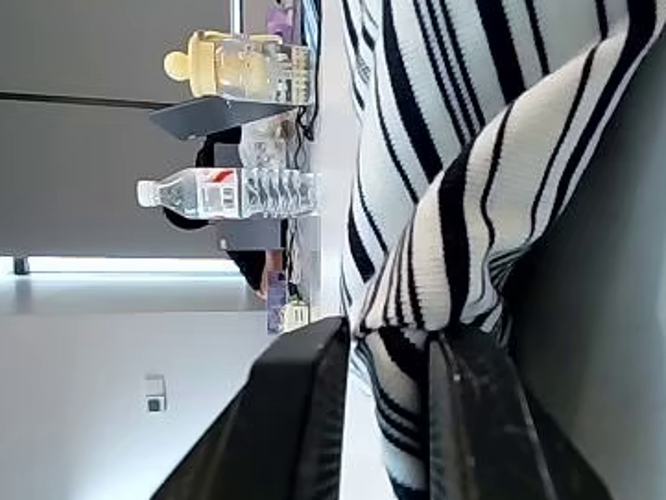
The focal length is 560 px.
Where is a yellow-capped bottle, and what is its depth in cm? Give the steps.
Position in the image: (235, 65)
Edges: (236, 98), (242, 35)
Size in the image = √((242 − 236)² + (98 − 35)²) = 63 px
Real size ≈ 8.3 cm
Depth = focal length × real size ÷ size in the image = 560 × 8.3 ÷ 63 = 73.8 cm
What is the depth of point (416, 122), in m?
0.100
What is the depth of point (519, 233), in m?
0.086
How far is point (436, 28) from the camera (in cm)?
9.8
